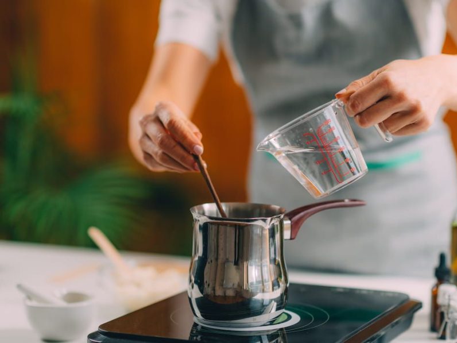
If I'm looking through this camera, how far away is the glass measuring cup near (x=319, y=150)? Its depth is about 1.27 meters.
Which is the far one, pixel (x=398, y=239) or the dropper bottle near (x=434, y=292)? That would be pixel (x=398, y=239).
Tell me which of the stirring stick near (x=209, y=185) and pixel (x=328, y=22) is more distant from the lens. Probably pixel (x=328, y=22).
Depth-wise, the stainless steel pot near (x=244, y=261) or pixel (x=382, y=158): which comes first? The stainless steel pot near (x=244, y=261), by the look of it.
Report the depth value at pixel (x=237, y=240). Roughly 1.23 meters from the viewpoint.
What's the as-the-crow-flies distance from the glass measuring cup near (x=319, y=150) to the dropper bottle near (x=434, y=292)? It's about 0.30 meters.
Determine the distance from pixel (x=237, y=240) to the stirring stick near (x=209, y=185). ~0.09 meters
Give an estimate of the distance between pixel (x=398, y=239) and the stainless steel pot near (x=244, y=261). Estimated: 0.84 meters.
